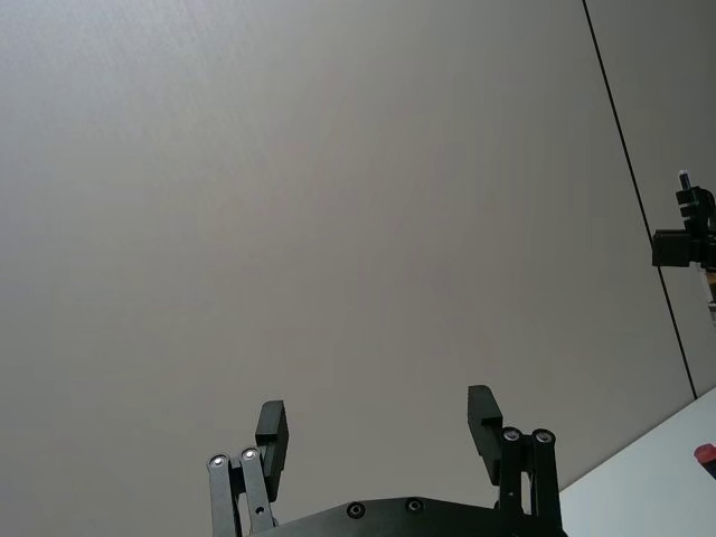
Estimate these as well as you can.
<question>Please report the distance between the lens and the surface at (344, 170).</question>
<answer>approx. 0.412 m</answer>
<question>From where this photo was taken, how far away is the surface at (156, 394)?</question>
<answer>approx. 0.364 m</answer>
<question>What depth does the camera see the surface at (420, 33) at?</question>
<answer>approx. 0.434 m</answer>
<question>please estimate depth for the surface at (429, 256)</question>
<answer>approx. 0.439 m</answer>
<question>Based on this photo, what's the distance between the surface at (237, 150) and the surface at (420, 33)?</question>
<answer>approx. 0.217 m</answer>
